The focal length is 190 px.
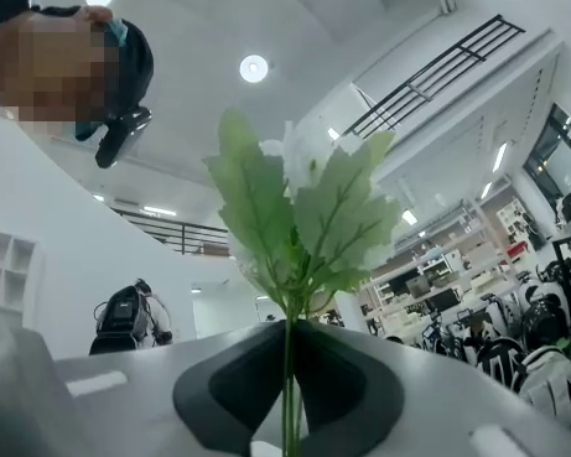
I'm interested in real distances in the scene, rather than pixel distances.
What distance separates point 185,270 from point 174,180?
4303 millimetres

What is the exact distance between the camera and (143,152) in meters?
4.218

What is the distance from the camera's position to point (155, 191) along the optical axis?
5.413 meters

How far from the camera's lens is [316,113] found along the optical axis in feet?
12.678

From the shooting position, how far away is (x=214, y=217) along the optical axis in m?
6.796

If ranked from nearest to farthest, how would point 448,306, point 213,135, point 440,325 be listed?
point 440,325 < point 448,306 < point 213,135

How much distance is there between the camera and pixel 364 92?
3003mm

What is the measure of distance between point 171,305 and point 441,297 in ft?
11.710

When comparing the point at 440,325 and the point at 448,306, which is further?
the point at 448,306

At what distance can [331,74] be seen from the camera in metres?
3.288

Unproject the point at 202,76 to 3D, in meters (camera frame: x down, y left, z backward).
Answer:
(-3.152, 1.777, -3.120)

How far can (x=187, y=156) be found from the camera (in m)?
4.737

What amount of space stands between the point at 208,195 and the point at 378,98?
5.565 m

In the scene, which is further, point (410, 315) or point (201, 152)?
point (201, 152)

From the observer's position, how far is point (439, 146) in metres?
1.951

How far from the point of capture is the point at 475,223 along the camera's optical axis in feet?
5.081

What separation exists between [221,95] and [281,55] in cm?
156.0

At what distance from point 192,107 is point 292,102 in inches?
90.32

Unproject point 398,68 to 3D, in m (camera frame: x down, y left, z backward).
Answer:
(-2.962, -2.012, -2.452)

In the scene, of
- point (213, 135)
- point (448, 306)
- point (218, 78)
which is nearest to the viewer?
point (448, 306)

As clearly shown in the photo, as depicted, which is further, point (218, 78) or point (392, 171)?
point (218, 78)

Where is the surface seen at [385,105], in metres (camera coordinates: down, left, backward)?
(-2.090, -1.663, -2.571)

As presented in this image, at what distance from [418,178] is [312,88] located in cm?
294.2
